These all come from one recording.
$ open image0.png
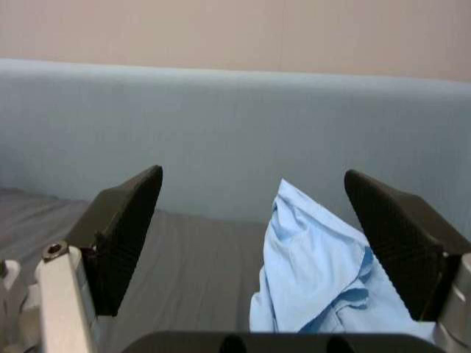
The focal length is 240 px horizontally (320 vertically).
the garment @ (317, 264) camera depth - 17.9 in
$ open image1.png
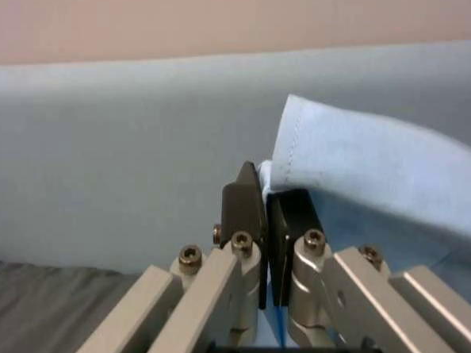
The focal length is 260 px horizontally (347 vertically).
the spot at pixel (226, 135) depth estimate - 19.7 in
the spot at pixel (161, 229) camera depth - 23.2 in
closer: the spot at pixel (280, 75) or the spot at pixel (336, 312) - the spot at pixel (336, 312)
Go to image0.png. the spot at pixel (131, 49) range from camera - 35.2 in
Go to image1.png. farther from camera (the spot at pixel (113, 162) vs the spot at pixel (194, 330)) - the spot at pixel (113, 162)
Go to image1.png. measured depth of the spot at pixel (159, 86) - 19.8 in
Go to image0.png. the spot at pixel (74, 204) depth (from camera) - 30.7 in
